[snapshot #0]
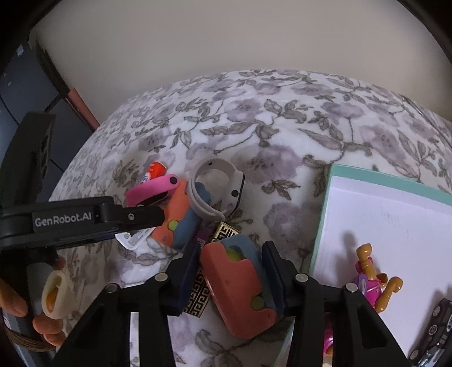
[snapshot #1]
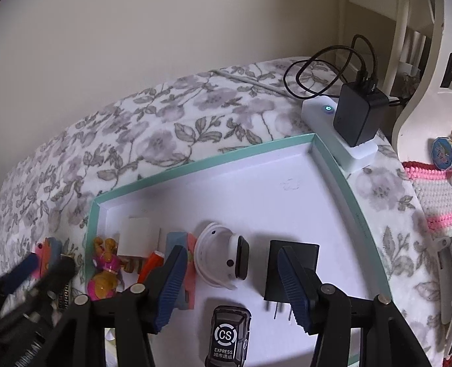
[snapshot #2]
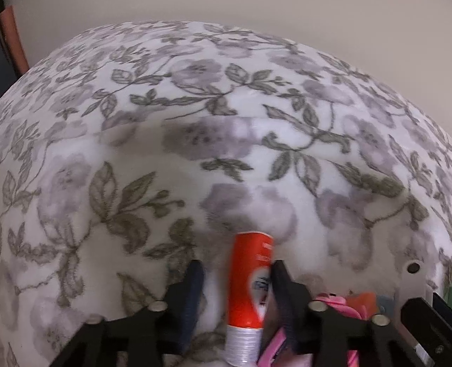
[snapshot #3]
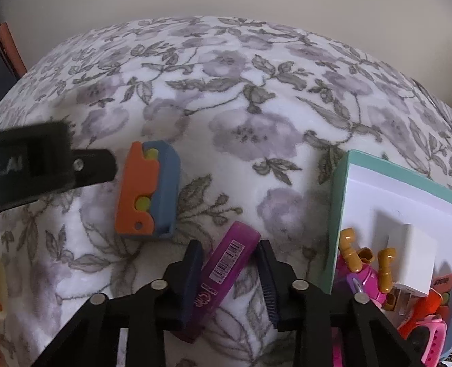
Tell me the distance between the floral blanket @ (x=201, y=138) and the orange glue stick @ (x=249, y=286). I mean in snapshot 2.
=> roughly 0.114 m
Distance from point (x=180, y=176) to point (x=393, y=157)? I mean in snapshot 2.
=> My estimate is 0.214 m.
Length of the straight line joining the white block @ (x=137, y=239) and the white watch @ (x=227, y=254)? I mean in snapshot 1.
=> Best guess: 0.096 m.
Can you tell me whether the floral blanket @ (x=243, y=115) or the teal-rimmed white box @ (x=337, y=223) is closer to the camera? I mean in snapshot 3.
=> Closer: the teal-rimmed white box
